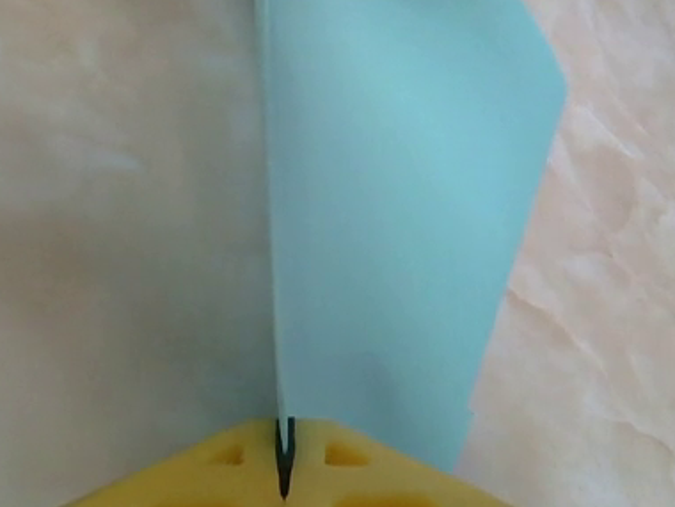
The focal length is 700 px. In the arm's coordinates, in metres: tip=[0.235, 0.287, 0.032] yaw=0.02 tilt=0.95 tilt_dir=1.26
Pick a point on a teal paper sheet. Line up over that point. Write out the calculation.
Teal paper sheet: at (414, 79)
Where the gripper would land: (220, 468)
Gap right in the image ≈ 0.045 m
Gap up in the image ≈ 0.086 m
Image right, in the arm's axes = (cos(yaw), sin(yaw)) = (cos(0.02), sin(0.02)) = (1.000, 0.020)
Image up, in the arm's axes = (-sin(yaw), cos(yaw)) = (-0.020, 1.000)
Move = gap right × image right + gap up × image up = 0.045 × (1.000, 0.020) + 0.086 × (-0.020, 1.000) = (0.043, 0.087) m
Goal = tip + move = (0.235, 0.287) + (0.043, 0.087) = (0.278, 0.374) m
Length of the move = √(0.043² + 0.087²) = 0.097 m
Already lined up (within 0.02 m)? 0.097 ≥ 0.02, so no
